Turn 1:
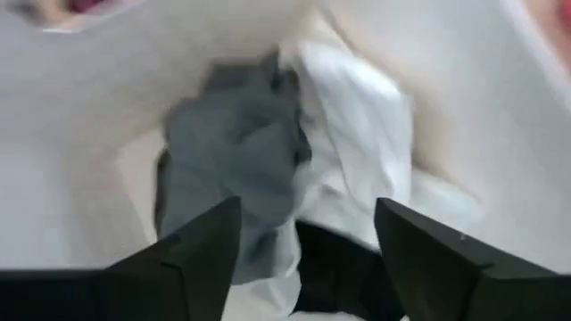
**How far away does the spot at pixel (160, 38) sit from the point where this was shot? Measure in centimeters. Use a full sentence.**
The spot at pixel (160, 38) appears at a camera distance of 22.1cm.

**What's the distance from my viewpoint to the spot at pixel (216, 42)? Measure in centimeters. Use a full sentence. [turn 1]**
Judging by eye, the spot at pixel (216, 42) is 25.0cm from the camera.

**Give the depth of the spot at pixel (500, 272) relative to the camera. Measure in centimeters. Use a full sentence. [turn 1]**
Relative to the camera, the spot at pixel (500, 272) sits at a depth of 5.6cm.

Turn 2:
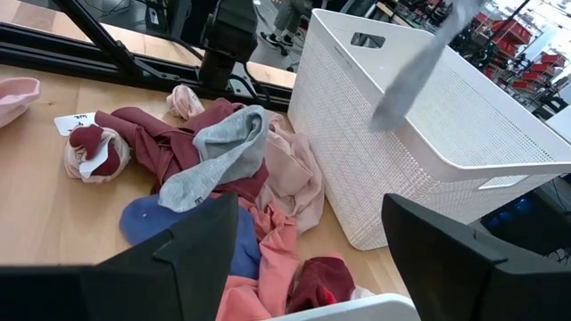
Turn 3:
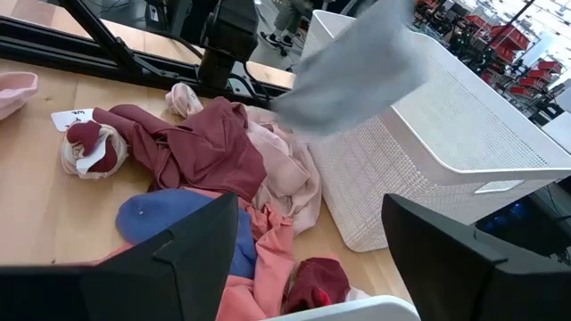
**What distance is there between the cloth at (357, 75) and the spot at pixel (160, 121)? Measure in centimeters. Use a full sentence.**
Going straight from the cloth at (357, 75) to the spot at pixel (160, 121) covers 24.1cm.

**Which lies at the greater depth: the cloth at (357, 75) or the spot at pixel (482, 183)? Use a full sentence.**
Out of the cloth at (357, 75) and the spot at pixel (482, 183), the one further from the camera is the spot at pixel (482, 183).

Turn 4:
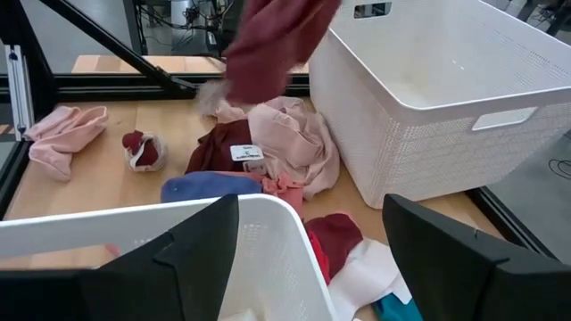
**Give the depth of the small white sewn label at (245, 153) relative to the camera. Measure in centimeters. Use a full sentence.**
The small white sewn label at (245, 153) has a depth from the camera of 45.4cm.

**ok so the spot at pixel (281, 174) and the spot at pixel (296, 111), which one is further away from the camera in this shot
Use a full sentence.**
Measured from the camera, the farther of the spot at pixel (281, 174) and the spot at pixel (296, 111) is the spot at pixel (296, 111).

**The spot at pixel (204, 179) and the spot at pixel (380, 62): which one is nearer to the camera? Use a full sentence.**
In the depth comparison of the spot at pixel (204, 179) and the spot at pixel (380, 62), the closer one is the spot at pixel (204, 179).

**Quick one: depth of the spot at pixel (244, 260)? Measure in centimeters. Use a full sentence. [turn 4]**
The spot at pixel (244, 260) has a depth from the camera of 22.6cm.

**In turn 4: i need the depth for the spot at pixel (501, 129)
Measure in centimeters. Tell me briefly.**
The depth of the spot at pixel (501, 129) is 36.8cm.

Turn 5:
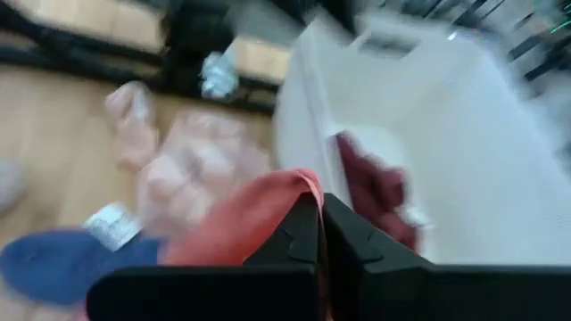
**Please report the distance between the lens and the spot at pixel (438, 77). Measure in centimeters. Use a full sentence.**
The spot at pixel (438, 77) has a depth from the camera of 47.2cm.

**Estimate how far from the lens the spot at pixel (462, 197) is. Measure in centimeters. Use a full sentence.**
From where the picture was taken, the spot at pixel (462, 197) is about 43.7cm away.

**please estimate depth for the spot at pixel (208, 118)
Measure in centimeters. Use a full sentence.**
Looking through the camera, the spot at pixel (208, 118) is about 44.7cm away.

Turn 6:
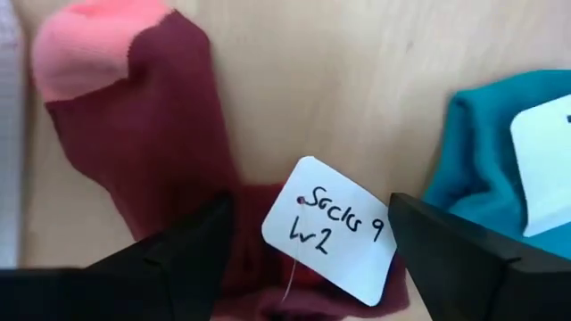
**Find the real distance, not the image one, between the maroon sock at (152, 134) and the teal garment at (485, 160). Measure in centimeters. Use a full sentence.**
The Euclidean distance from the maroon sock at (152, 134) to the teal garment at (485, 160) measures 11.9cm.

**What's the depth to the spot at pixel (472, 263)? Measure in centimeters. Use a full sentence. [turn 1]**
The distance between the lens and the spot at pixel (472, 263) is 6.1cm.

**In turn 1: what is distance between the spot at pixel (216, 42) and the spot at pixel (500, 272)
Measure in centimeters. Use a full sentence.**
The vector from the spot at pixel (216, 42) to the spot at pixel (500, 272) has a length of 25.1cm.

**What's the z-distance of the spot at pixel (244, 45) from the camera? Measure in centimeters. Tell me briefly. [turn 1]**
The scene depth at the spot at pixel (244, 45) is 26.8cm.

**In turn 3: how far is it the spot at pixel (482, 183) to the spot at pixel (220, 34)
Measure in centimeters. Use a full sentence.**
The estimated distance from the spot at pixel (220, 34) to the spot at pixel (482, 183) is 42.1cm.

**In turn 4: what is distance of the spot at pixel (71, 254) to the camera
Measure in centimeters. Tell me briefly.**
The spot at pixel (71, 254) sits 34.8cm from the camera.

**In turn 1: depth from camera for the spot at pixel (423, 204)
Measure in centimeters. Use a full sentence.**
The distance from the camera to the spot at pixel (423, 204) is 29.5cm.

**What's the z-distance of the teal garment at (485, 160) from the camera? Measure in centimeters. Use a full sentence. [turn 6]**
Relative to the camera, the teal garment at (485, 160) sits at a depth of 10.1cm.

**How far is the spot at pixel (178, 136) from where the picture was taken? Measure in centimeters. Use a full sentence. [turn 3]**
The estimated depth of the spot at pixel (178, 136) from the camera is 34.9cm.

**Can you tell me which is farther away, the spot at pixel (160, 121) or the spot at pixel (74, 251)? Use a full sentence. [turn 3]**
Of the spot at pixel (160, 121) and the spot at pixel (74, 251), the one sitting further away is the spot at pixel (160, 121).

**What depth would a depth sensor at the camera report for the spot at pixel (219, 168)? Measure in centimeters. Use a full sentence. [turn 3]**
The distance from the camera to the spot at pixel (219, 168) is 36.3cm.

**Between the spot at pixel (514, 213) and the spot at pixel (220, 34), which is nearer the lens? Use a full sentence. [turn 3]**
When the spot at pixel (220, 34) and the spot at pixel (514, 213) are compared by distance to the camera, the closer is the spot at pixel (220, 34).

